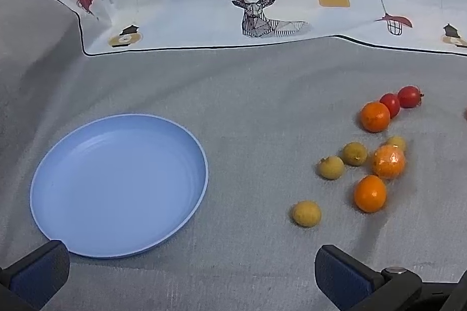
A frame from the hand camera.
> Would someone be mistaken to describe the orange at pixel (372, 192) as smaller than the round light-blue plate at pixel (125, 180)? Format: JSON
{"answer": "no"}
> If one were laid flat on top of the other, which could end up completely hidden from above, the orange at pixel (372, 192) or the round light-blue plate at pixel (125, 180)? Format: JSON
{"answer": "the orange"}
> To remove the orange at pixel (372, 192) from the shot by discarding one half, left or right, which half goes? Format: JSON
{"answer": "right"}
